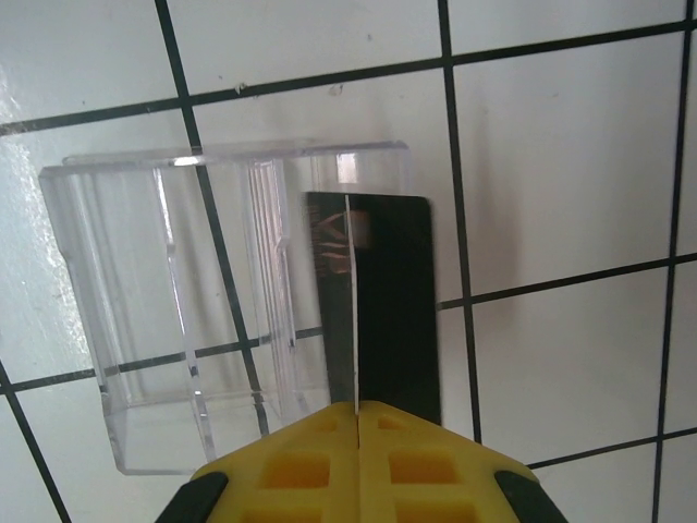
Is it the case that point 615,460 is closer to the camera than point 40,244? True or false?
False.

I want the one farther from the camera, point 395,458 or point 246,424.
Point 246,424.

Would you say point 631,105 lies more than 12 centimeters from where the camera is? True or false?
True.

